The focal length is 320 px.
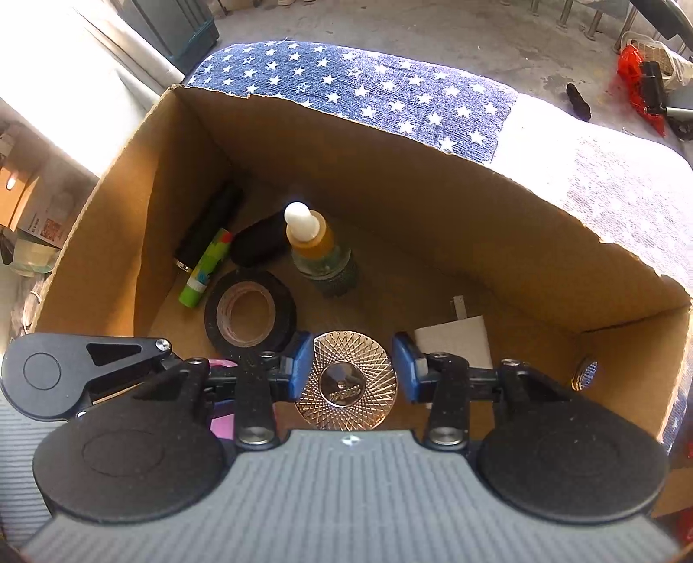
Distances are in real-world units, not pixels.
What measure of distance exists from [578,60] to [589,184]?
1207 millimetres

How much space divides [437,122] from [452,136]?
22 mm

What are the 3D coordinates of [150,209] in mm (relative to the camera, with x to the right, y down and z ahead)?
(-138, -40, 189)

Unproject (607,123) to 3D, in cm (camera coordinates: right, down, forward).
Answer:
(91.3, -51.4, 80.0)

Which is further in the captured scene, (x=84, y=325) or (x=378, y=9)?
(x=378, y=9)

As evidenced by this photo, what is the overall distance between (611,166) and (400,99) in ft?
0.770

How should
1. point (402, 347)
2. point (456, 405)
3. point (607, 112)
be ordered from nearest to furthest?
point (456, 405) → point (402, 347) → point (607, 112)

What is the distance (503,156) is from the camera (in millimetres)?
265

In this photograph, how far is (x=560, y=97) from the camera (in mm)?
852

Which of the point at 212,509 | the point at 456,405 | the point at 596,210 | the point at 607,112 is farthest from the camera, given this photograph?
the point at 607,112

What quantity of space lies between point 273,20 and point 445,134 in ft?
4.629

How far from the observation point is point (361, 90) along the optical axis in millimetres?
297

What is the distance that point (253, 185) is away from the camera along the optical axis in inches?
10.28

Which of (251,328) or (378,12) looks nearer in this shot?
(251,328)

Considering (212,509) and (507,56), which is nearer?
(212,509)

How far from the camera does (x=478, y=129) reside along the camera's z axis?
0.275 meters

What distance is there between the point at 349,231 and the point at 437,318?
0.301ft

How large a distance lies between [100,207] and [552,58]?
143.2 cm

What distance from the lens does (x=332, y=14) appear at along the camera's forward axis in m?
1.097

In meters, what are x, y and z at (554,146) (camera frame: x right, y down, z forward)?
(0.202, -0.121, 0.262)

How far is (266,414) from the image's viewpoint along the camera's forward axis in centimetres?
6.5

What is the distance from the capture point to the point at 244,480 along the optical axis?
0.046 m

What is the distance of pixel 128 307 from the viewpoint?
0.665 feet
